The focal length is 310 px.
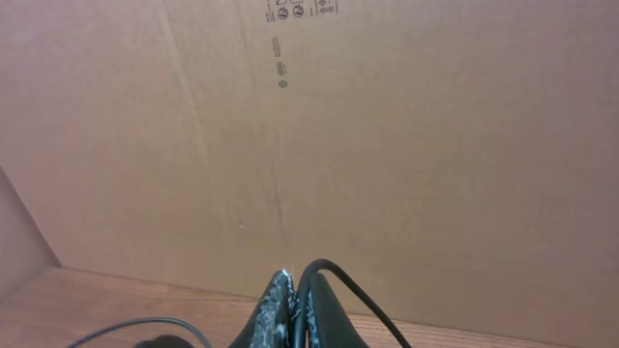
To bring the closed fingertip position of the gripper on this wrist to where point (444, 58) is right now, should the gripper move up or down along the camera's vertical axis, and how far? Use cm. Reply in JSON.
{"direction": "up", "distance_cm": 18.6}

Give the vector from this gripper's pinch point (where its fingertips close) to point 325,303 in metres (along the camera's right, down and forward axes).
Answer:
(0.004, -0.005, -0.023)

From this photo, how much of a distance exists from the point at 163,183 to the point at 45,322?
52.4 centimetres

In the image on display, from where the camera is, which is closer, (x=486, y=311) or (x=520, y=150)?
(x=520, y=150)

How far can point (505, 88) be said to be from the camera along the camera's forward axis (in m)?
0.407

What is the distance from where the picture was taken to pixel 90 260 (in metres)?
0.931

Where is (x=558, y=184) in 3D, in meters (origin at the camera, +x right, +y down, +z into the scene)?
(0.361, 0.017, 0.445)

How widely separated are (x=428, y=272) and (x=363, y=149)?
0.276m

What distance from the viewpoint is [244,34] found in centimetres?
48.2

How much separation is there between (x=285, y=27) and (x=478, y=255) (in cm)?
49.3

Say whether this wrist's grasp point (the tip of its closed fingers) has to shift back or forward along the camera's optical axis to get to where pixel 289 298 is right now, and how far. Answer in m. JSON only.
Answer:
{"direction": "back", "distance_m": 0.020}

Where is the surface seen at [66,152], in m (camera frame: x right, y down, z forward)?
(-0.568, -0.048, 0.734)

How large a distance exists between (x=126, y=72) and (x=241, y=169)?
0.277 metres

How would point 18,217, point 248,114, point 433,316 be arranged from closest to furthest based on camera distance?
1. point 248,114
2. point 433,316
3. point 18,217

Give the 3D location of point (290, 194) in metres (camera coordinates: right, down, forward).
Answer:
(-0.031, 0.043, 0.602)

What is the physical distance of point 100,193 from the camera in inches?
30.34

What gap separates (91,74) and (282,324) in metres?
0.717

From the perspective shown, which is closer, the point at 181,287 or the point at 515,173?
the point at 515,173

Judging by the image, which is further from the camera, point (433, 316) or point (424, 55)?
point (433, 316)

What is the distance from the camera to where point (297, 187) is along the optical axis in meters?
0.588

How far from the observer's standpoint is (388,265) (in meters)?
0.611

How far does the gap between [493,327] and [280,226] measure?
0.461 meters

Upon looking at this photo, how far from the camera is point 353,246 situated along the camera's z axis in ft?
2.021

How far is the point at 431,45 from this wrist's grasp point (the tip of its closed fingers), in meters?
0.409

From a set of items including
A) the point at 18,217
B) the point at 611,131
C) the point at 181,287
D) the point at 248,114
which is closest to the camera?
the point at 611,131

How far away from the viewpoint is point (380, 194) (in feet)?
1.782

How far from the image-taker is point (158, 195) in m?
0.711
